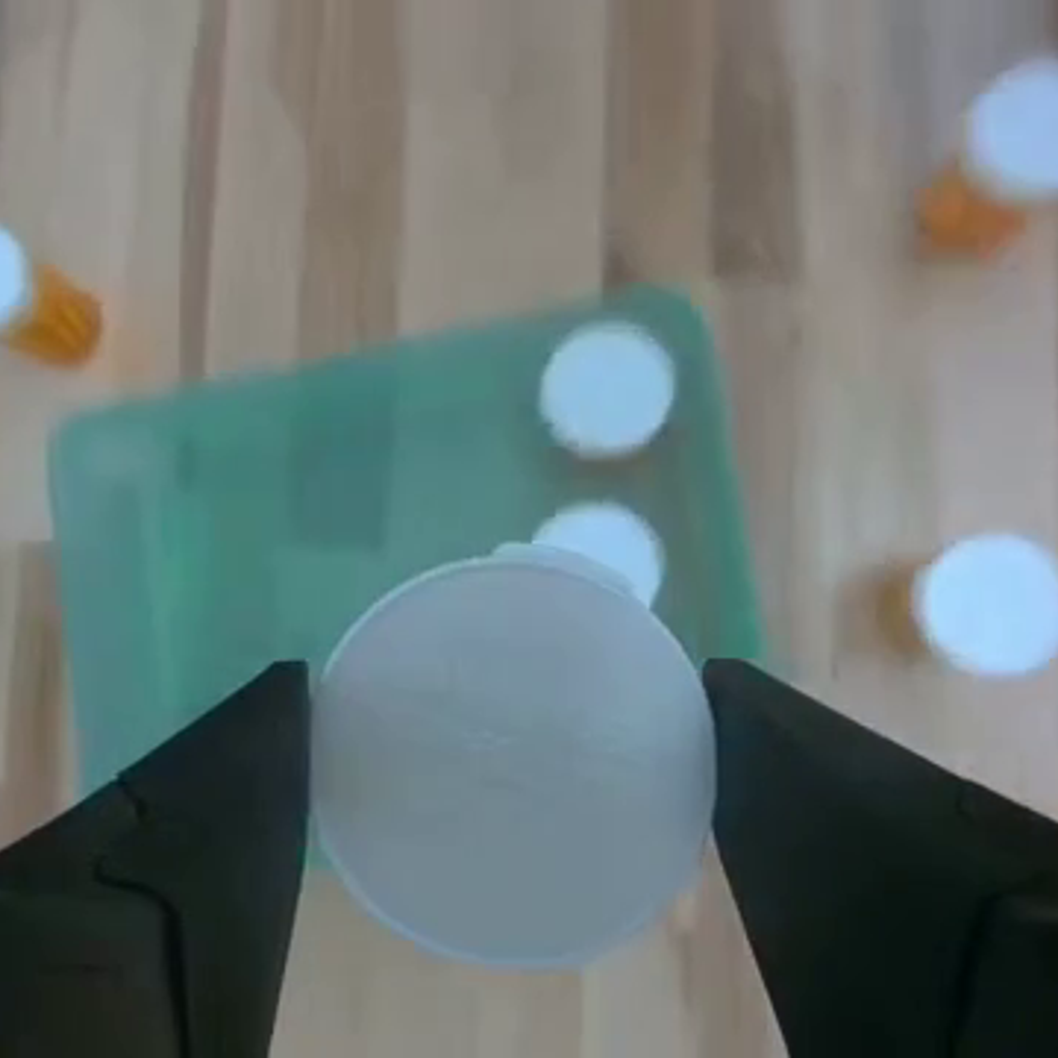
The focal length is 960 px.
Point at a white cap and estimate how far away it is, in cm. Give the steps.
Pixel: (997, 592)
Edges: (997, 536), (997, 677)
Size in the image = 677 - 536 = 141 px
Real size ≈ 4.4 cm
Distance = focal length × real size / size in the image = 960 × 4.4 / 141 = 30.0 cm
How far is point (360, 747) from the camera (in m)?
0.097
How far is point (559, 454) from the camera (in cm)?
39.8
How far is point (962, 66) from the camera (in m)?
0.382
